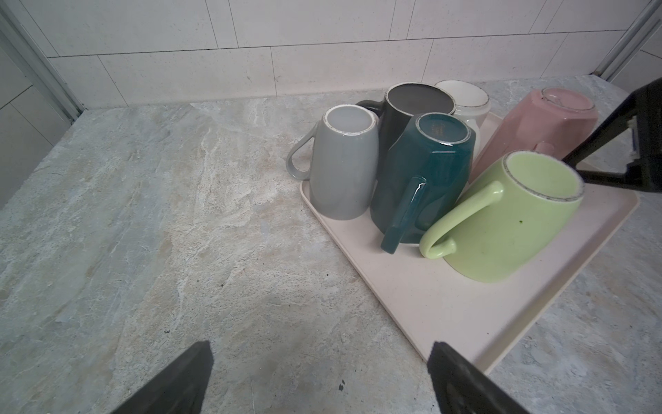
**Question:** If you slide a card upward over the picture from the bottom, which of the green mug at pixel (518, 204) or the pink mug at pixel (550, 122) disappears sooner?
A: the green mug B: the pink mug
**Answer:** A

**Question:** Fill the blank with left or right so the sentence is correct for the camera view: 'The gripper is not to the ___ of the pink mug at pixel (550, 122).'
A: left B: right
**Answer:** B

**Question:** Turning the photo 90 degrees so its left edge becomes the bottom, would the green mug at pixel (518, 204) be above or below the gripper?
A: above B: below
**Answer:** A

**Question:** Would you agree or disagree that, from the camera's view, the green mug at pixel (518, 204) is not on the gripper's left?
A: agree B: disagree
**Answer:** A

